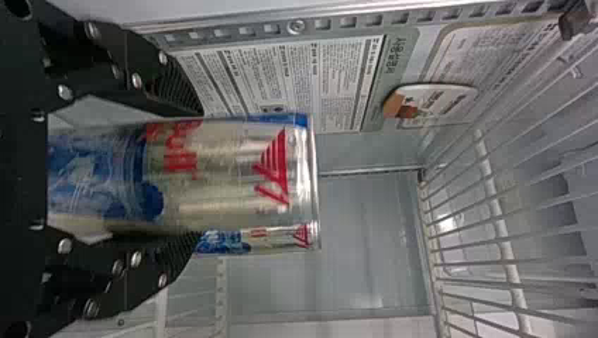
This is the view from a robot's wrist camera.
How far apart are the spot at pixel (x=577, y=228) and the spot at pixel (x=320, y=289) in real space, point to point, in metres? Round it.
0.30
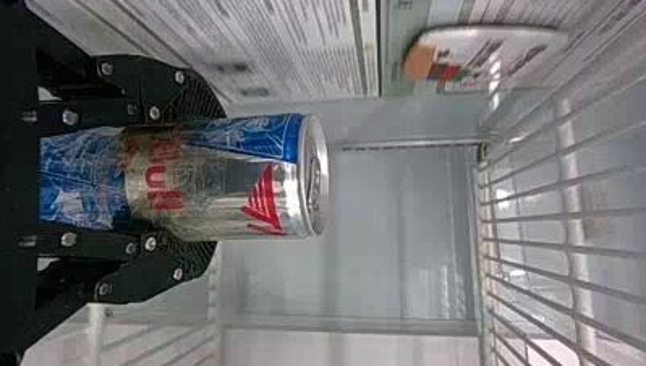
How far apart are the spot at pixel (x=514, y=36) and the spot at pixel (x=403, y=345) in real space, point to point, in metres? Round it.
0.30
